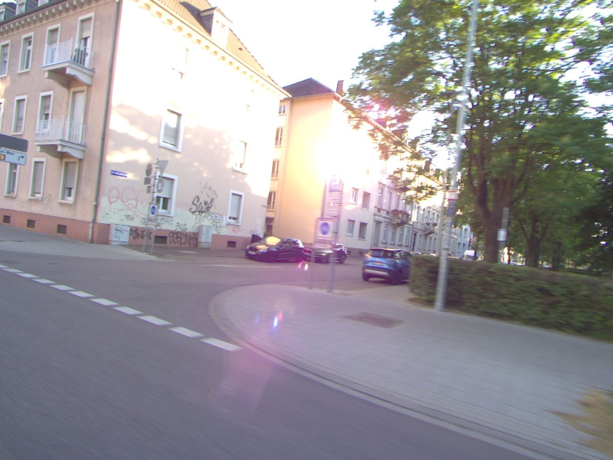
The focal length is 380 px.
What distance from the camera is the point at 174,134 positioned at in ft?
66.9

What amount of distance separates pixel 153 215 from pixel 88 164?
14.6 feet

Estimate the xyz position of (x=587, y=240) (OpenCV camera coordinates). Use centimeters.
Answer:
(1271, 46, 1697)

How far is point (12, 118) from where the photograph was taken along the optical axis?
22.0 metres

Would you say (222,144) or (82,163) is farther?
(222,144)

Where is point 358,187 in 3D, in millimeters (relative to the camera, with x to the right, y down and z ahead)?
(4980, -3935, 36624)

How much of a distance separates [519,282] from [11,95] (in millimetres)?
27319

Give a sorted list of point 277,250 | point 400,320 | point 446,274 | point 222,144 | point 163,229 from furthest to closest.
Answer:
point 222,144
point 277,250
point 163,229
point 446,274
point 400,320

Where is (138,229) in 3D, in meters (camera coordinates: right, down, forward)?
(-8.32, -0.04, 18.76)

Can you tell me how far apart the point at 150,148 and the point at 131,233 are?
4169 millimetres

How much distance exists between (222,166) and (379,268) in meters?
12.2

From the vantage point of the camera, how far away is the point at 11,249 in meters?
12.5

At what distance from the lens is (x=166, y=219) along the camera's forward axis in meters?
20.3

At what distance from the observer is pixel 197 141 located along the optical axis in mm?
21596

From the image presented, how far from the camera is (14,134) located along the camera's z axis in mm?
21744

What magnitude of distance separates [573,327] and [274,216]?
27371 mm

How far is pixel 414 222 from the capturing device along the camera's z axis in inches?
1962

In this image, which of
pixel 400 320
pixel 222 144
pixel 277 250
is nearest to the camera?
pixel 400 320

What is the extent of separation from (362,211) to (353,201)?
5.78 feet

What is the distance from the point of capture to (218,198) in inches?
924

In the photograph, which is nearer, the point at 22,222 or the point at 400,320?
the point at 400,320

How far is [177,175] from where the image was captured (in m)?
20.6
